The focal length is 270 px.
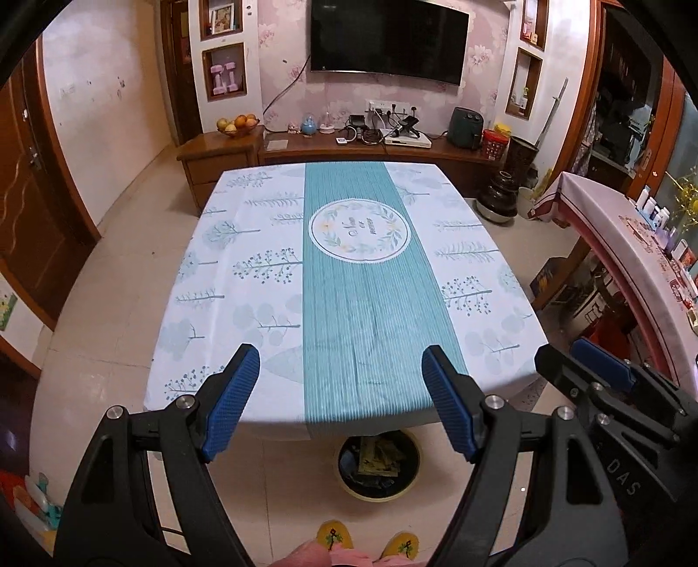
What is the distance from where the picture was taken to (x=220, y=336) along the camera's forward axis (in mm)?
394

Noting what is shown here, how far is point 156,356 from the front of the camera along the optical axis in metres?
0.359

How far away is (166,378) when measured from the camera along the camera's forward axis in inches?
13.22

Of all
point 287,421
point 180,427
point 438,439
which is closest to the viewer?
point 180,427

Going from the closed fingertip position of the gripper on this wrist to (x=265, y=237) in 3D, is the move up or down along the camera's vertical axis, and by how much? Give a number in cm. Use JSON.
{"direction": "up", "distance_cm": 11.9}

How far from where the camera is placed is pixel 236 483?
726 millimetres

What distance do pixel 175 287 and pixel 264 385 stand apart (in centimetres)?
27.9

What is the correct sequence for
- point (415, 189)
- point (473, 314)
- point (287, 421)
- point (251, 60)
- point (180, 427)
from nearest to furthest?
1. point (180, 427)
2. point (287, 421)
3. point (473, 314)
4. point (415, 189)
5. point (251, 60)

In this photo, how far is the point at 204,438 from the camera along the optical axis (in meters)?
0.062

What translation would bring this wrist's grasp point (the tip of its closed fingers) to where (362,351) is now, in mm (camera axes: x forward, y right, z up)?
(260, 28, -76)

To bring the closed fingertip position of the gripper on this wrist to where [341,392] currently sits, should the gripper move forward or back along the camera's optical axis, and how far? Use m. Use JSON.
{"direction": "forward", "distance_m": 0.216}

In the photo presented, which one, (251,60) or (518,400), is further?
(251,60)

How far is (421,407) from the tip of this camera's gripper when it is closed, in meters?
0.275

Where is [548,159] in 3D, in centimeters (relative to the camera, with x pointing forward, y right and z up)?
(196.2, 209.8, 120.1)

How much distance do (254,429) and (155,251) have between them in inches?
66.93

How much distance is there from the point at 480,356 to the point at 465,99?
7.966ft

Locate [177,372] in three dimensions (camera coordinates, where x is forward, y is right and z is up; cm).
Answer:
(34.6, -26.2, -15.1)

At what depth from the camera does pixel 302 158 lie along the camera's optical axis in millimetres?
1714

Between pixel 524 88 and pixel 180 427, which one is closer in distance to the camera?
pixel 180 427

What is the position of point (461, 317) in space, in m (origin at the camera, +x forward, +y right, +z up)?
(0.433, 0.204, -0.071)

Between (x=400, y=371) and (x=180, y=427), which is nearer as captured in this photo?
(x=180, y=427)

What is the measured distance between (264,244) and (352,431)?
1.289 feet

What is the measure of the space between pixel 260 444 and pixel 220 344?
716 mm

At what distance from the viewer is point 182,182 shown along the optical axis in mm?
2118

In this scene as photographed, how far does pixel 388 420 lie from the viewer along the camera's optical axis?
13.70 inches

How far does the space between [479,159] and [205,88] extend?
2.239 meters

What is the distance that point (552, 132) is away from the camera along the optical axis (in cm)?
183.1
